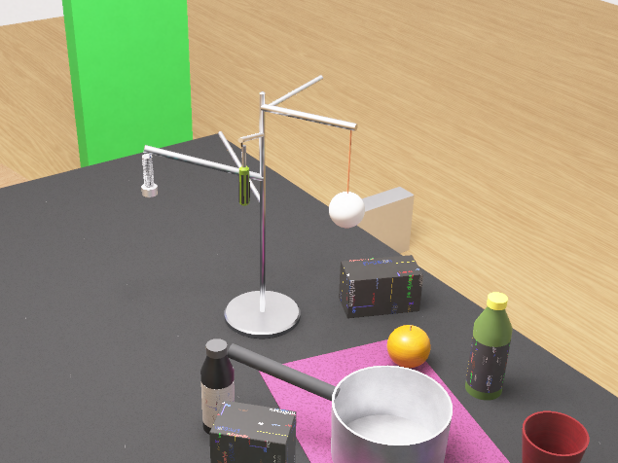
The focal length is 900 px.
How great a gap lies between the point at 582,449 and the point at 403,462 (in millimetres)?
238

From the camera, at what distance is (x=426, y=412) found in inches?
53.00

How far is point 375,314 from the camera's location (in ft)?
5.32

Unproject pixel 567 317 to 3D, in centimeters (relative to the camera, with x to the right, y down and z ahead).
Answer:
(82.0, 27.3, 285.6)

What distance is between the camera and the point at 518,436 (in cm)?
135.8

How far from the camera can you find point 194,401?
1.41m

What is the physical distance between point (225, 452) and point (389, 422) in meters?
0.33

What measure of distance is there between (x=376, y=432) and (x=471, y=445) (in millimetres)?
142

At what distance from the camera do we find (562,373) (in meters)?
1.49

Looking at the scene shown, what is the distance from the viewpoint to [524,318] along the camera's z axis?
2845 mm

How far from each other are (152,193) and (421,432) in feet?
1.85

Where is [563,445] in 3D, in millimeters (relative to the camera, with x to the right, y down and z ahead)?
(360, 303, 1271)

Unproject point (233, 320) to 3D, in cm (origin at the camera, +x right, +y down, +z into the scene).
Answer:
(-13.2, 15.5, 157.5)

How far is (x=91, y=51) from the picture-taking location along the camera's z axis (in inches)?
111.97

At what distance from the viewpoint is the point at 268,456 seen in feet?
3.69

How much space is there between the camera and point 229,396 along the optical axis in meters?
1.31
